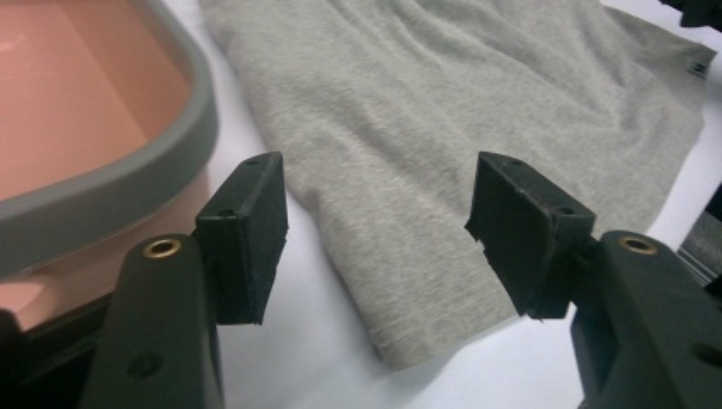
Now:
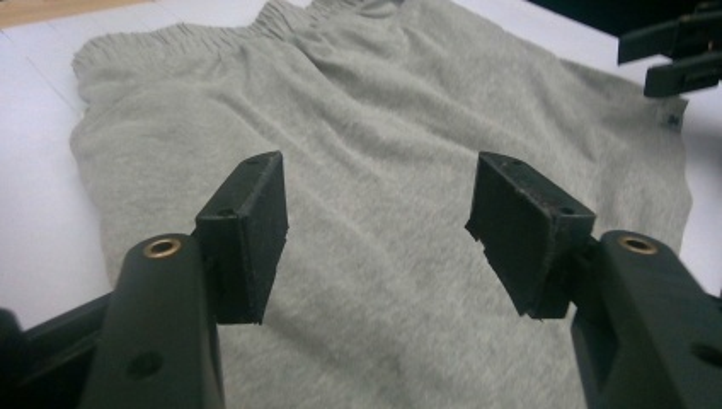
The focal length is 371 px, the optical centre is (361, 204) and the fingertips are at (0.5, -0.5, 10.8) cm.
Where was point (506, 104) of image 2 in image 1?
[550, 30]
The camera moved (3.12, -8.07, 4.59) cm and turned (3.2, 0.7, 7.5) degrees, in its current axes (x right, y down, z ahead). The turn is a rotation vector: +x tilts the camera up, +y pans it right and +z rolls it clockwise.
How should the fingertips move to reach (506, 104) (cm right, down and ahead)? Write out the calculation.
Same point in image 1: (550, 30)
Lens distortion: small
Without the rotation = (550, 30) rotated by (-3.2, -0.7, -7.5) degrees = (517, 34)
Disparity in y = 34 − 104 = -70 px
Pixels from centre = 34 − 204 = -170 px
Depth = (focal length × move down − pixels from centre × move ahead) ÷ disparity = (371 × (-8.07) − (-170) × 4.59) ÷ (-70) = (-2993.97 − (-780.3)) ÷ (-70) = -2213.67 ÷ (-70) = 31.6 cm
Right of the camera = (x − centre x) × depth ÷ focal length = (506 − 361) × 31.6 ÷ 371 = 12.4 cm
Down from the camera = (y − centre y) × depth ÷ focal length = (104 − 204) × 31.6 ÷ 371 = -8.5 cm
From the fingertips = (right, down, depth) − fingertips = (12.4, -8.5, 31.6) − (0.5, -0.5, 10.8) = (11.9, -8.0, 20.8) cm
Between the fingers? no
